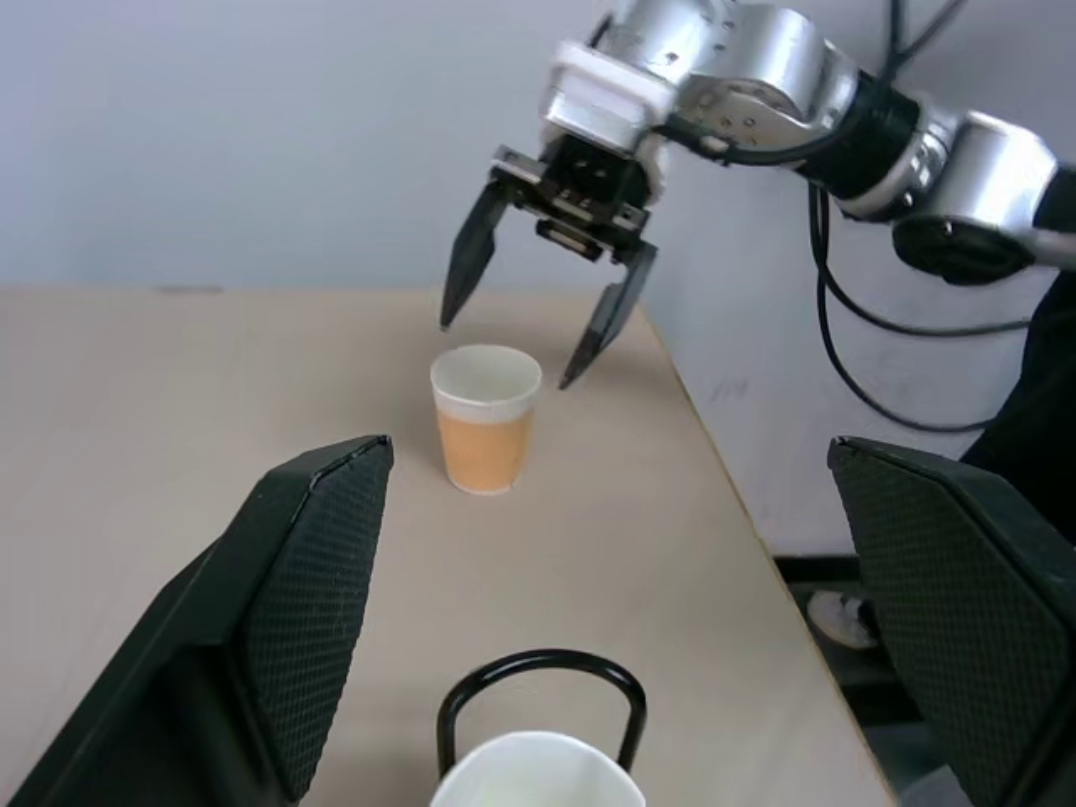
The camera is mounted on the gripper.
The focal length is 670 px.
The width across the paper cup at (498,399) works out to 6 cm.
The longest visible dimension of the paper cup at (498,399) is 10 cm.
